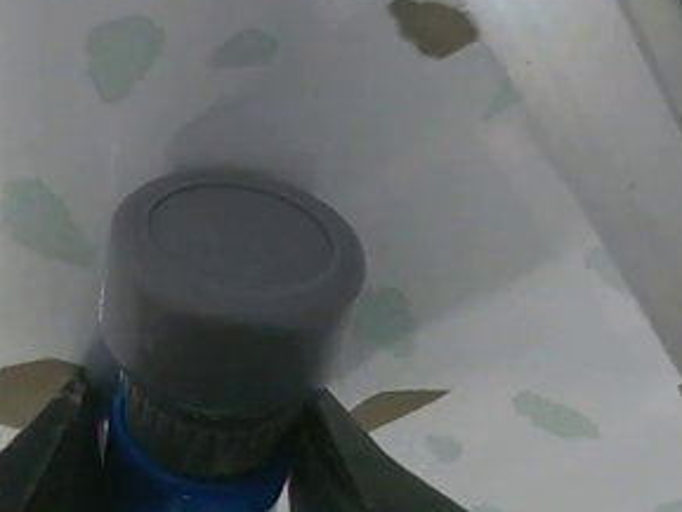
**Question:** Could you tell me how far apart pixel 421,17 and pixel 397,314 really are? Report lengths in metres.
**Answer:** 0.05 metres

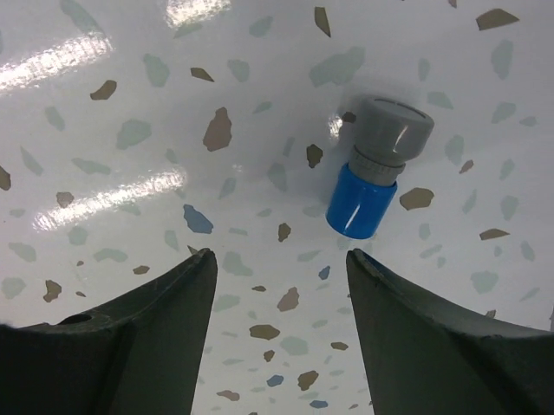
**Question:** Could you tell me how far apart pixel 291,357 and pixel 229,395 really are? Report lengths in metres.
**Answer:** 0.07 metres

